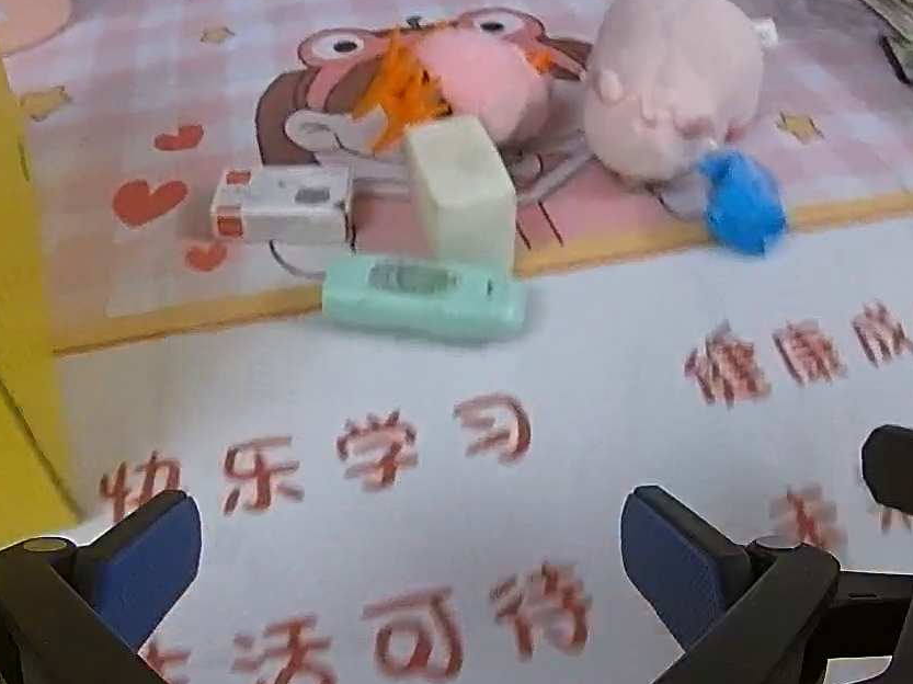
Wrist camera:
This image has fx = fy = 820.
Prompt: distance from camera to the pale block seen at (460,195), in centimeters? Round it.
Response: 27 cm.

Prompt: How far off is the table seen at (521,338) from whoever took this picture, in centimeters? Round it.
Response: 28 cm.

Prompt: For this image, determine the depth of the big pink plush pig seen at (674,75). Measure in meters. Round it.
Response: 0.30 m.

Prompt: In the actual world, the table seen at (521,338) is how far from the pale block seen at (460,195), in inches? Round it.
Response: 2 in.

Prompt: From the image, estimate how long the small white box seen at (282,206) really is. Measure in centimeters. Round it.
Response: 5 cm.

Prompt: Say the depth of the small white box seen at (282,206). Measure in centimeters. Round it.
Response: 31 cm.

